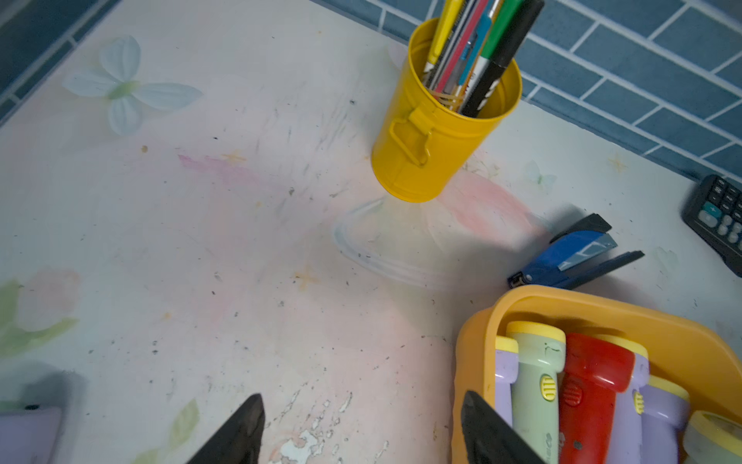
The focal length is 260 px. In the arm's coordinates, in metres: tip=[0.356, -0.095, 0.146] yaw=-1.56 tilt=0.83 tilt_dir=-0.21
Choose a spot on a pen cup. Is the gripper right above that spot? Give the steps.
Pen cup: at (426, 142)
Where the gripper would land: (325, 366)
Error right in the picture ≈ 0.064 m
Error up in the picture ≈ 0.156 m
Picture right, in the arm's axes = (cos(yaw), sin(yaw)) = (cos(-1.56), sin(-1.56)) = (0.011, -1.000)
Picture up, in the arm's axes = (-sin(yaw), cos(yaw)) = (1.000, 0.011)
Move = error right · picture right + error up · picture up = 0.064 · (0.011, -1.000) + 0.156 · (1.000, 0.011) = (0.157, -0.062) m
New position = tip + move = (0.356, -0.095) + (0.157, -0.062) = (0.513, -0.157) m
Length of the move = √(0.157² + (-0.062)²) = 0.169 m
Lined up (within 0.02 m)? 0.169 ≥ 0.02, so no
